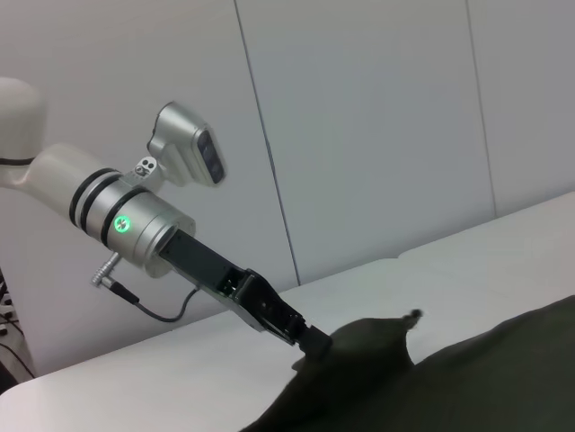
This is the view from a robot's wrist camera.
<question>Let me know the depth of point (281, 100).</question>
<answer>Point (281, 100) sits about 32.1 in away.</answer>
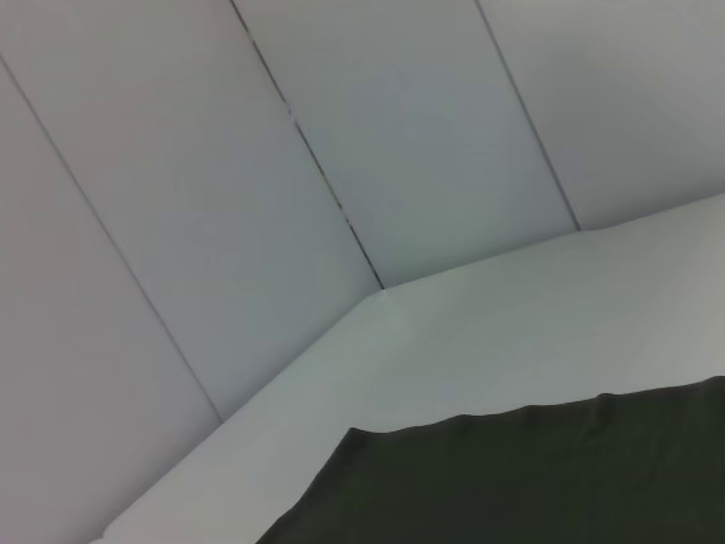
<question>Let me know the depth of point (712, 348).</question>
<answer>Point (712, 348) sits about 23.9 in away.</answer>
